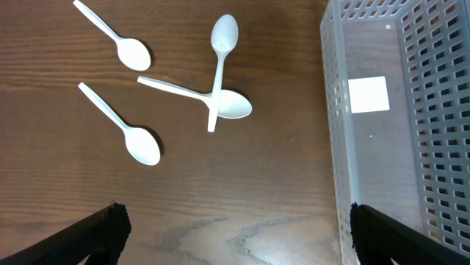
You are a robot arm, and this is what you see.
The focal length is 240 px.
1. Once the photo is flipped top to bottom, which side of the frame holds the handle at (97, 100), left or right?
left
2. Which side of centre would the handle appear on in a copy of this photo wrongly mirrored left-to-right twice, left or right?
left
